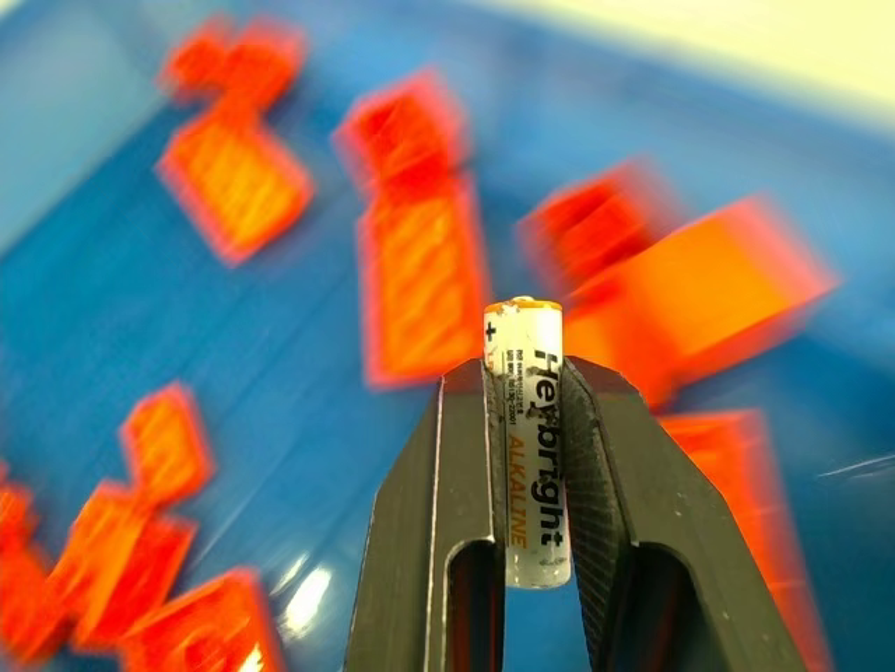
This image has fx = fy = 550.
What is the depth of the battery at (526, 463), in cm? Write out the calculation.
Actual size ≈ 4.8 cm
Edges: (521, 297), (531, 586)
Apparent size = √((531 - 521)² + (586 - 297)²) = 289 px
Distance from the camera = focal length × actual size / apparent size = 550 × 4.8 / 289 = 9.1 cm
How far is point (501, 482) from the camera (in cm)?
6.6
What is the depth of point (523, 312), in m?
0.095
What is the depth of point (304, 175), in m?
0.221
